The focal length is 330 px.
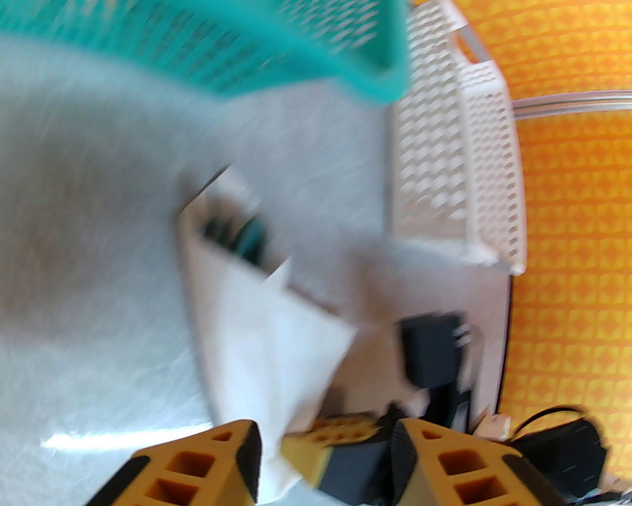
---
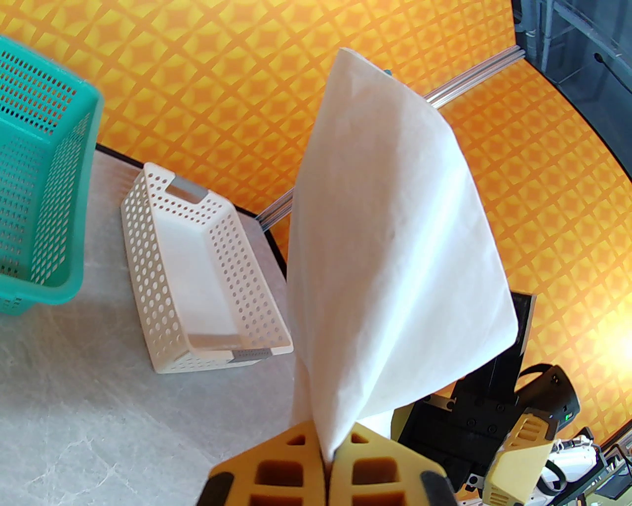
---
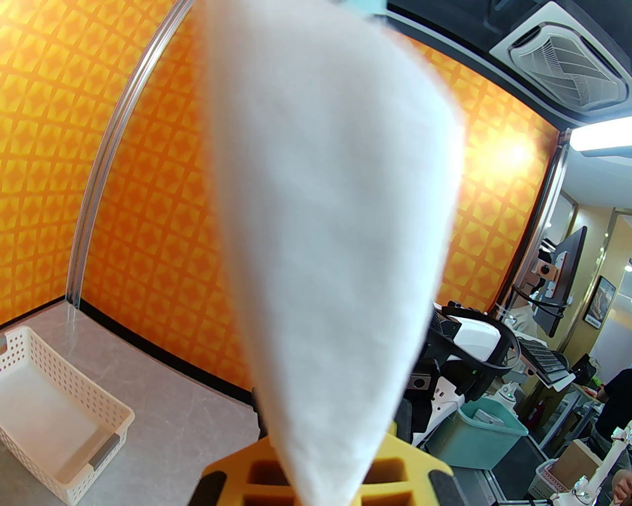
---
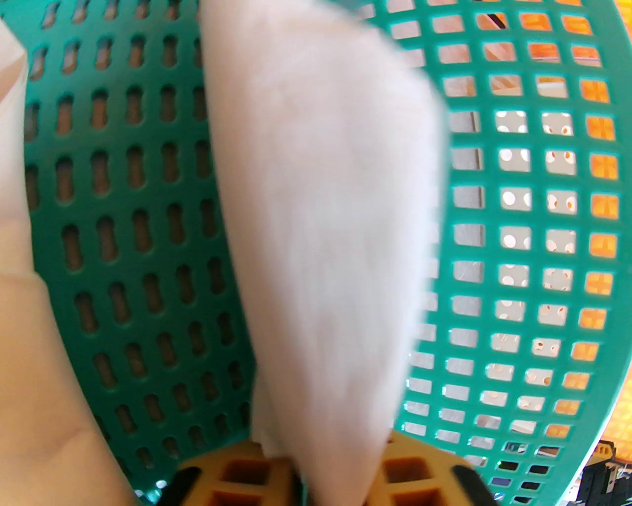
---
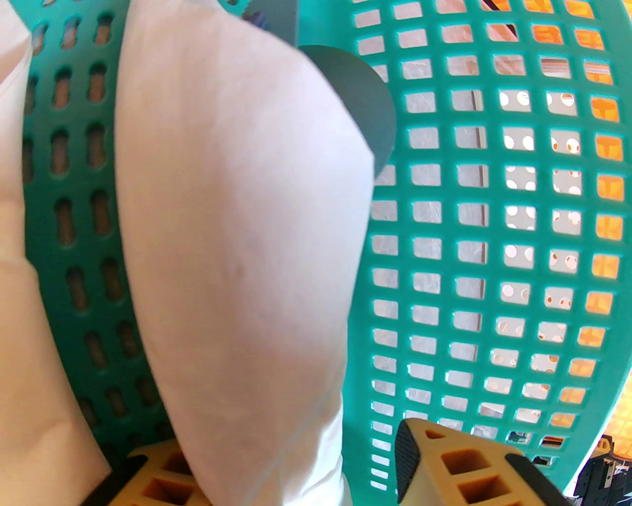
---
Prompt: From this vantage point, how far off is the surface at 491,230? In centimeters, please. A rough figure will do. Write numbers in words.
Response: eight centimetres

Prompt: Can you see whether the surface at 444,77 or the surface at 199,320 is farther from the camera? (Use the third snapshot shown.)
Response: the surface at 199,320

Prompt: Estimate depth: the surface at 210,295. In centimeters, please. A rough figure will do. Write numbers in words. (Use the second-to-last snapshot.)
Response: nine centimetres

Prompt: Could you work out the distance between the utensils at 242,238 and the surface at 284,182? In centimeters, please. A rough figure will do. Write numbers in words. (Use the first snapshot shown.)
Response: five centimetres

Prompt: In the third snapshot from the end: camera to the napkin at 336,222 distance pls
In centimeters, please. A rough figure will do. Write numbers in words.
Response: four centimetres

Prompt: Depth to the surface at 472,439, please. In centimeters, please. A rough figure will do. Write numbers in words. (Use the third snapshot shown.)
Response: sixty-seven centimetres

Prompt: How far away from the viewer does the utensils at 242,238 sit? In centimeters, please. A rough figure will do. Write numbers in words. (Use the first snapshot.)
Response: eighteen centimetres

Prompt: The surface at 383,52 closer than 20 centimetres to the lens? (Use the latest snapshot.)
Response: yep

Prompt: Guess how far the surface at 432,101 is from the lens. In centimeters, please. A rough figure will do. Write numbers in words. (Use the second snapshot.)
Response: seventy-five centimetres

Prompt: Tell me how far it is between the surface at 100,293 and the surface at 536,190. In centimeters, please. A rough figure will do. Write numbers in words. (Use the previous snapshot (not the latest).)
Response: twelve centimetres

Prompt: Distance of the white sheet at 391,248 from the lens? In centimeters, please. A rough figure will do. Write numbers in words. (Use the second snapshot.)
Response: eight centimetres

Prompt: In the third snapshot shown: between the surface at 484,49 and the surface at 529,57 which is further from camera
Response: the surface at 484,49

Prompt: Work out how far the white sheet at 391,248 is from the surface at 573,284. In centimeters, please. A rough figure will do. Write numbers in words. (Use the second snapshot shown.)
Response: seventy-four centimetres

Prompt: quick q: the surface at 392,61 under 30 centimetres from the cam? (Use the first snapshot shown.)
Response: yep

